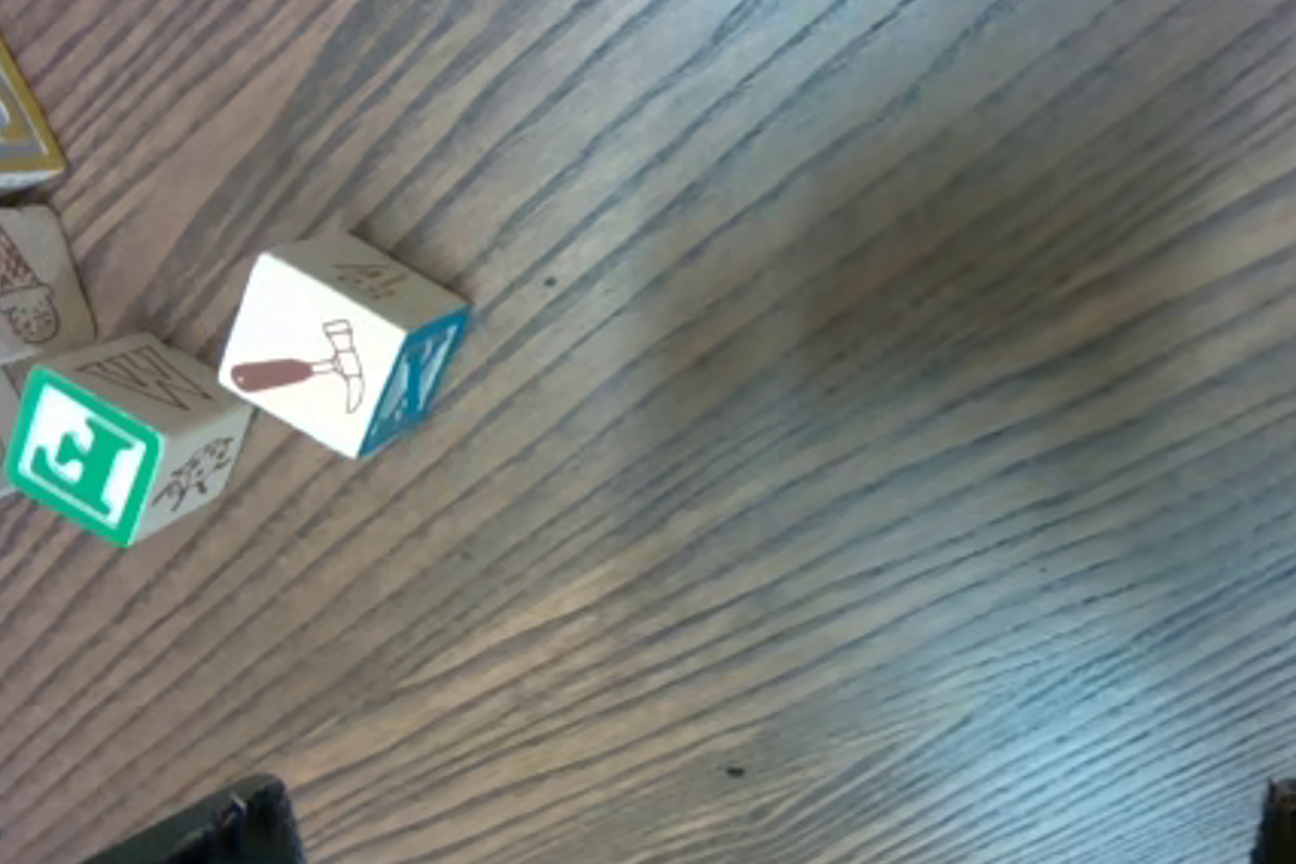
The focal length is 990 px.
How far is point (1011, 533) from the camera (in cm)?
20.6
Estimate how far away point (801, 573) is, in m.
0.216
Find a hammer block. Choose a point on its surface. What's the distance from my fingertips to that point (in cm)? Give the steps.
Where the fingertips would meet: pixel (768, 832), depth ≈ 9.5 cm
Hammer block: pixel (348, 327), depth ≈ 17.9 cm
Forward = object depth - fingertip depth = 17.9 - 9.5 = 8.4 cm
Right of the fingertips ≈ -7.6 cm
Down from the fingertips ≈ -6.1 cm
Distance = sqrt(forward^2 + right^2 + down^2) = sqrt(8.4^2 + (-7.6)^2 + (-6.1)^2) = 12.9 cm
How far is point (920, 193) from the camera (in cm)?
18.5
